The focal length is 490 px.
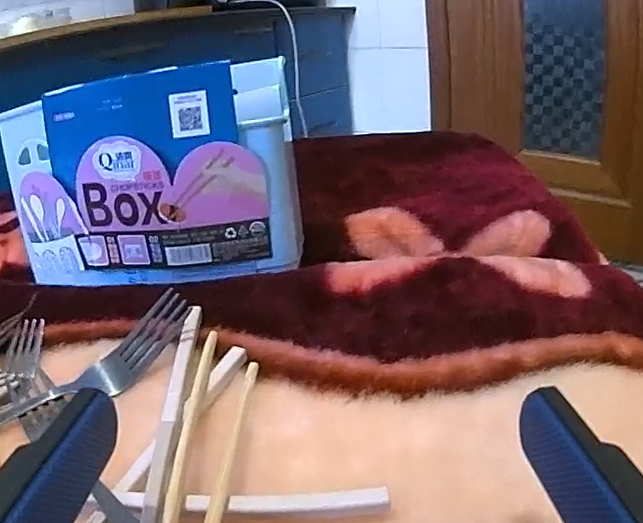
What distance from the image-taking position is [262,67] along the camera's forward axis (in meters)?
0.29

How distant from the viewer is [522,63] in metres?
1.30

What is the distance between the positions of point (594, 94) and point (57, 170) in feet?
4.68

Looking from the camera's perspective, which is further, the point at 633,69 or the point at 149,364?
the point at 633,69

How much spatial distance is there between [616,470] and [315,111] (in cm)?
149.8

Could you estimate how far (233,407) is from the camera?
18.3 cm

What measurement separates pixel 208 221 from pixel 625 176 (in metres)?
1.41

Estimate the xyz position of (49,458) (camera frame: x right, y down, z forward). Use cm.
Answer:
(-5.0, 3.7, 7.5)

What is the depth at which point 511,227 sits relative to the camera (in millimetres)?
316

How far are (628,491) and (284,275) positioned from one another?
8.62 inches

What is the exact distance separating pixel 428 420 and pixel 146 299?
16.7 cm

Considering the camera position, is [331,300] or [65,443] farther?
[331,300]

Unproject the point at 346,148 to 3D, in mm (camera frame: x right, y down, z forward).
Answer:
(26, -117, 502)

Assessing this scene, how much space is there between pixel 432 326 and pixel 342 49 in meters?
1.52

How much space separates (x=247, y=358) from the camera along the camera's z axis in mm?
210

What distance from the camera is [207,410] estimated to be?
183 millimetres

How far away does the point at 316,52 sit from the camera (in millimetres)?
1415

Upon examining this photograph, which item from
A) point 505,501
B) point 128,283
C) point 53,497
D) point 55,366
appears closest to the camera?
point 53,497

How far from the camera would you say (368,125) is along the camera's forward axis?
1.67 metres

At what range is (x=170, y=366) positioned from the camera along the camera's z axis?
207mm

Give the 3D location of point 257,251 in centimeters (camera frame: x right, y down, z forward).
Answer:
(-3.6, -0.6, 27.6)

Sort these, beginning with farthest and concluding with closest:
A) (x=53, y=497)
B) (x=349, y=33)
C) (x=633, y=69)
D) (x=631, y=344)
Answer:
(x=349, y=33) > (x=633, y=69) > (x=631, y=344) > (x=53, y=497)

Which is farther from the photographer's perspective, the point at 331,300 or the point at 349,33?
the point at 349,33
